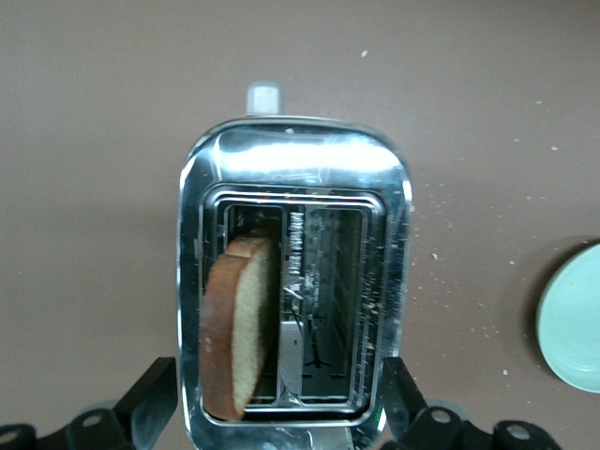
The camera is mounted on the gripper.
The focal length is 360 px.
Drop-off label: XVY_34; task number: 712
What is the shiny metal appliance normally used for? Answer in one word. Toasting
From the fingertips, how far forward (along the gripper axis) is the bread slice seen at <240, 329>? 4.1 cm
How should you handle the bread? Grip it gently to avoid crushing it.
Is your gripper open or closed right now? Your gripper is open, with its fingers spread apart.
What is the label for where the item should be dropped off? The drop-off label is XVY_34.
Please state the horizontal and vertical adjustment that aligns the gripper's axis with the bread slice seen at <240, 329>. Left 2.5 cm, up 0.2 cm
